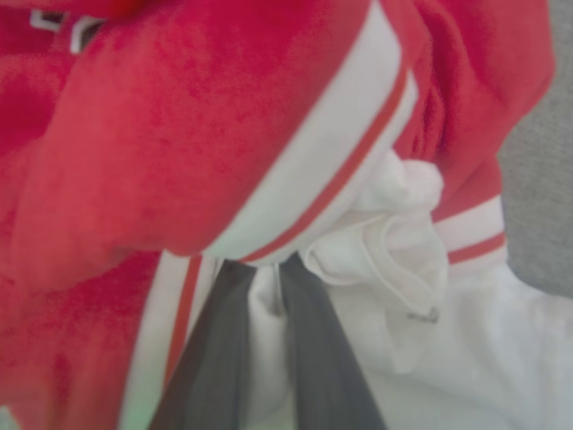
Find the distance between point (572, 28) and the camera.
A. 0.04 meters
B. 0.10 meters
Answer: B. 0.10 meters
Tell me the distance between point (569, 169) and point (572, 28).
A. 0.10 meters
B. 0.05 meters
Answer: B. 0.05 meters
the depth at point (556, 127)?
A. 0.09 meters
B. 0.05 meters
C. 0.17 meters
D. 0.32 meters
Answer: A. 0.09 meters
